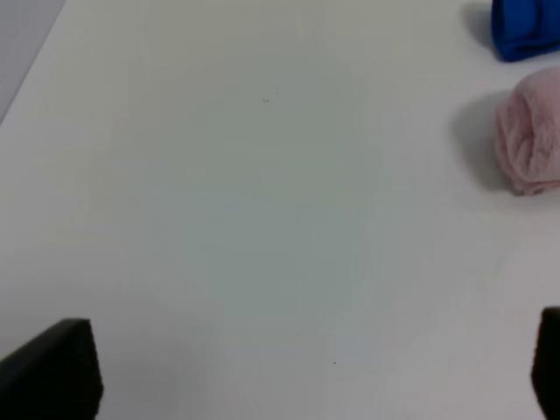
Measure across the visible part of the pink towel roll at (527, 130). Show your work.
Physical span ≈ 9.1 cm
Edges: (527, 76), (527, 194)
Span in pixels = 194 − 76 = 118 px
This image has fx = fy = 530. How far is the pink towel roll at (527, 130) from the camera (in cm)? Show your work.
Depth = focal length × physical span / span in pixels = 530 × 9.1 / 118 = 40.9 cm
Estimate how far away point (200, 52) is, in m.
0.533
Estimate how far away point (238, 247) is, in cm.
40.6
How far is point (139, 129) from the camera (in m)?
0.473
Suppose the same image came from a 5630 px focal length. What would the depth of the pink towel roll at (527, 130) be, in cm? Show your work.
Depth = focal length × physical span / span in pixels = 5630 × 9.1 / 118 = 434.2 cm
